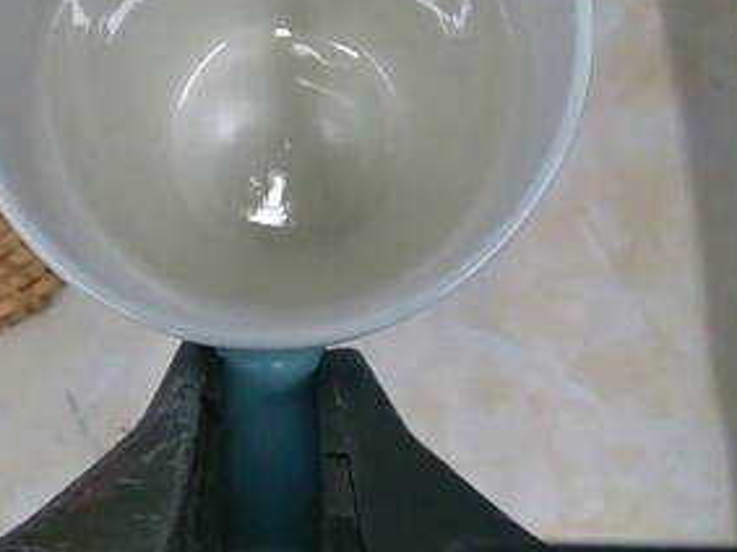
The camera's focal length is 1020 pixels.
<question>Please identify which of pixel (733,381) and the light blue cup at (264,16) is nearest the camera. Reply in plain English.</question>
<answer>The light blue cup at (264,16), I think.</answer>
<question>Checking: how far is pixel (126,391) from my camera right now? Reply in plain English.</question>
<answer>It's about 0.276 meters away.</answer>
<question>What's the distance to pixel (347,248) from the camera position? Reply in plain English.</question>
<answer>The depth is 0.146 meters.</answer>
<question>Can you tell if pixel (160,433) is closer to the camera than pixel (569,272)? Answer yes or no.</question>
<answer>Yes</answer>
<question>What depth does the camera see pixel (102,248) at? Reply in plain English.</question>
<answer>Roughly 0.129 meters from the viewpoint.</answer>
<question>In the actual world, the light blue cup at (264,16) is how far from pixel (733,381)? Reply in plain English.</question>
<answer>Around 0.213 meters, point to point.</answer>
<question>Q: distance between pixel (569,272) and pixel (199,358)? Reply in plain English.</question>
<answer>They're about 0.190 meters apart.</answer>
